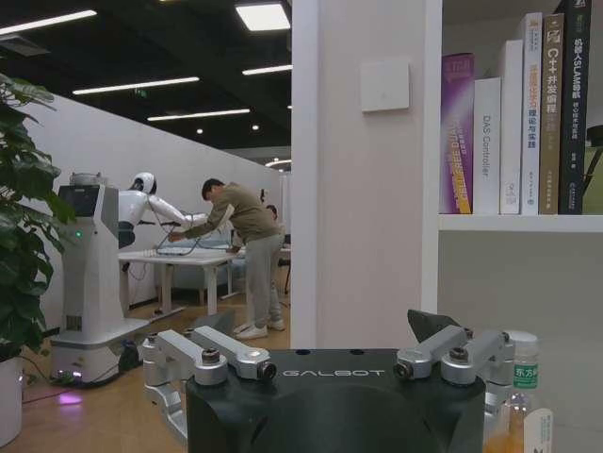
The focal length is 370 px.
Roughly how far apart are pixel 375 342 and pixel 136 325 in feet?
7.798

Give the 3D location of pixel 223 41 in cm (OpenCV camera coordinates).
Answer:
(-121.3, -299.0, 584.2)

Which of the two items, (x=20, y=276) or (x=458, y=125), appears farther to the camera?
(x=20, y=276)

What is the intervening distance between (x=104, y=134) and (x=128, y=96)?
3.881 metres

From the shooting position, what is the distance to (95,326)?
2286 millimetres

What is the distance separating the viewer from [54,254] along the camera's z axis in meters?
3.203

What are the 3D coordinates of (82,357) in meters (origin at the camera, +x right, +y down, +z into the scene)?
(-1.325, 0.771, 2.237)

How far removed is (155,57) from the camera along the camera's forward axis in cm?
633.4

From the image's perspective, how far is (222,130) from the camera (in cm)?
691.9

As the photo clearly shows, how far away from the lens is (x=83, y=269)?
7.490 ft

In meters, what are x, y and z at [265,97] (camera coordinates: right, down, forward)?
(-0.639, -2.419, 6.721)

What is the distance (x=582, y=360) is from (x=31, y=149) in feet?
7.365

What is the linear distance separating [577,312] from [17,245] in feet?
6.772

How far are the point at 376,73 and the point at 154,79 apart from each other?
6805 millimetres

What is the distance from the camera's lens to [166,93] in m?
7.028

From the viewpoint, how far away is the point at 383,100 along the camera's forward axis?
0.664 metres

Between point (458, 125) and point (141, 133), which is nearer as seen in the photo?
point (458, 125)

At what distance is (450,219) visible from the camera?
0.421m

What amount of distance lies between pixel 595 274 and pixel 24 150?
221.9 cm

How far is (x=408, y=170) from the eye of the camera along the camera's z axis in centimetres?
65.9

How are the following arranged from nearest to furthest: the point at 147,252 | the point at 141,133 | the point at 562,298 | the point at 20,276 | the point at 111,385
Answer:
the point at 562,298 < the point at 20,276 < the point at 111,385 < the point at 147,252 < the point at 141,133

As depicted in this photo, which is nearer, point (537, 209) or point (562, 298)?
point (537, 209)

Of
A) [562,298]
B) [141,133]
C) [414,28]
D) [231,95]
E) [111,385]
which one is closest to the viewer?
[562,298]
